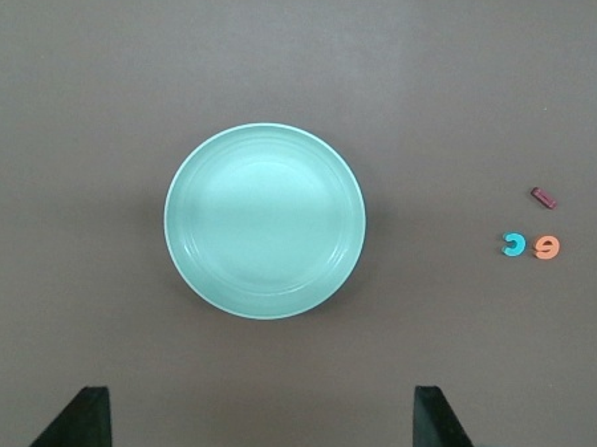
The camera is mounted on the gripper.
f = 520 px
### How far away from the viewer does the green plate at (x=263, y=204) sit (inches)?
Looks like 20.7 in.

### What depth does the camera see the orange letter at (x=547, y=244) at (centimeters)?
53.6 cm from the camera.

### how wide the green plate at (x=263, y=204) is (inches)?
7.7 in

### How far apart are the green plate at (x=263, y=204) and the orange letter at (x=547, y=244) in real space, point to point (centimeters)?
Somewhere around 30.0 cm.

